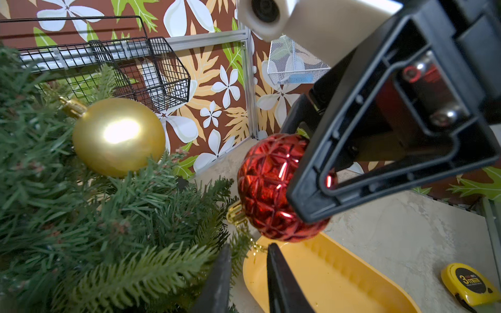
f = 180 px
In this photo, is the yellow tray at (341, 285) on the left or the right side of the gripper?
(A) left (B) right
(B)
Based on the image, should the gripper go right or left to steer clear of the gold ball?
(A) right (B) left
(A)
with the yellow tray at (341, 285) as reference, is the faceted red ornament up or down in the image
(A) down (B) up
(B)
